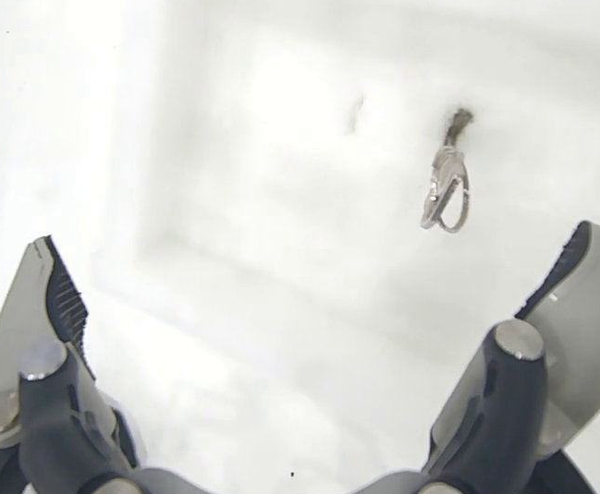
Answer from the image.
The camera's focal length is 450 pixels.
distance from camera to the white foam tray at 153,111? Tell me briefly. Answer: Close to 6.4 in.
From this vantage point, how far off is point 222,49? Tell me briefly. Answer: Roughly 6.5 in from the viewpoint.
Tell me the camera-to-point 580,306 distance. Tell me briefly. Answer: Point 580,306 sits about 3.3 in away.
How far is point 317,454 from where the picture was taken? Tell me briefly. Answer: The depth is 10.0 in.
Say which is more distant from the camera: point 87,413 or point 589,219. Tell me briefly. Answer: That would be point 589,219.
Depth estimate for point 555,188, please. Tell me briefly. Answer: About 5.9 in.
